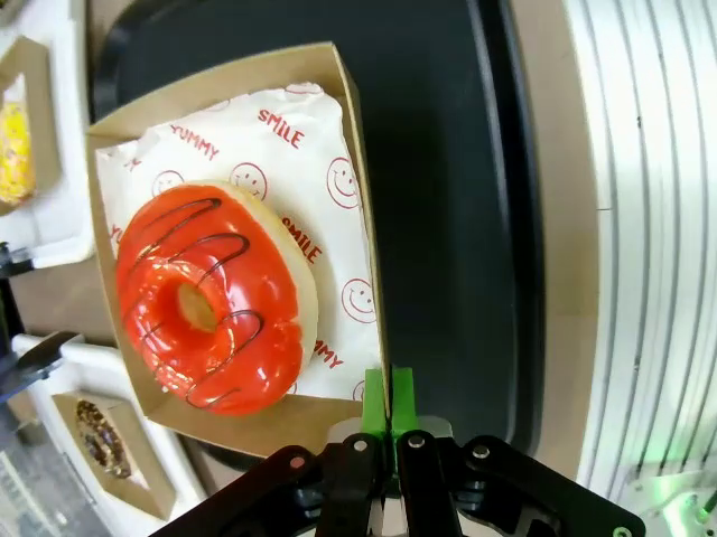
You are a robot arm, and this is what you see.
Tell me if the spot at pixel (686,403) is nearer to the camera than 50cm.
yes
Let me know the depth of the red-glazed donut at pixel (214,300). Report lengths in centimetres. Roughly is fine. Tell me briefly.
Approximately 13cm.
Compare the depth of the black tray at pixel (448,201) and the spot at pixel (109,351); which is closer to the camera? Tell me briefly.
The black tray at pixel (448,201), I think.
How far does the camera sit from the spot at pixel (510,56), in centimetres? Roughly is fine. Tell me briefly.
Roughly 15cm from the viewpoint.
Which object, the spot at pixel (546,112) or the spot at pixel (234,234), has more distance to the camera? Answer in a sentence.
The spot at pixel (546,112) is farther.
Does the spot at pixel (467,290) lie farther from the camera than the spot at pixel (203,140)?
yes
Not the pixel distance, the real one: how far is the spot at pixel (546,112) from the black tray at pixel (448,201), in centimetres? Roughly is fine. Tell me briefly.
Roughly 6cm in a straight line.
